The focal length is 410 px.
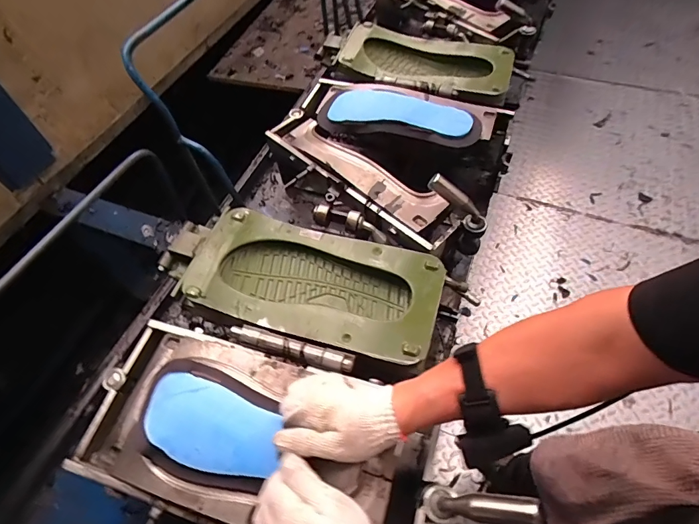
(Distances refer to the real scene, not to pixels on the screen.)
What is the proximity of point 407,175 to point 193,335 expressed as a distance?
24.35 inches

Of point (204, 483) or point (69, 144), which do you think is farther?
point (69, 144)

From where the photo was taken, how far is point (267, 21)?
1572 millimetres

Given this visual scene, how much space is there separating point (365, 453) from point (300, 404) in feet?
0.26

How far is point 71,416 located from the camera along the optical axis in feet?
2.05

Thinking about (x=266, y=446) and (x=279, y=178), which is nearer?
(x=266, y=446)

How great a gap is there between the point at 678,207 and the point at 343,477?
6.388 ft

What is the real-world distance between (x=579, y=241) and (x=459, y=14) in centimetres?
106.8

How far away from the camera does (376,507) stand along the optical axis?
419 mm

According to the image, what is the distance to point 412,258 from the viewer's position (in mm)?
579

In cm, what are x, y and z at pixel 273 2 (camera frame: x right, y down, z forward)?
(-30.1, -102.8, 162.3)

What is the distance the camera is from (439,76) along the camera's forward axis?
0.83m

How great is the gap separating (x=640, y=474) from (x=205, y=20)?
152.2cm

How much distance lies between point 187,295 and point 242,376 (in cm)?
14.4

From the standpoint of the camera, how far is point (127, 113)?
1.19m

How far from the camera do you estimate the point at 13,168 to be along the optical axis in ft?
3.02

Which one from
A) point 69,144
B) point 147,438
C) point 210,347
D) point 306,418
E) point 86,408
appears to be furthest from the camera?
point 69,144

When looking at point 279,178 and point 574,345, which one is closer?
point 574,345

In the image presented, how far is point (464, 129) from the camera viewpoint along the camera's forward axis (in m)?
0.70

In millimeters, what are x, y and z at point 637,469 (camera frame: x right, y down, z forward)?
(350, 252, 493)

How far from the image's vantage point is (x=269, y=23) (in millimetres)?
1566

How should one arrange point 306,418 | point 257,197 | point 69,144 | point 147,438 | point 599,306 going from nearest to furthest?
point 599,306 → point 306,418 → point 147,438 → point 257,197 → point 69,144

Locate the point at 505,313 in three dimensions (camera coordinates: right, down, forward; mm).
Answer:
(562, 185, 1462)
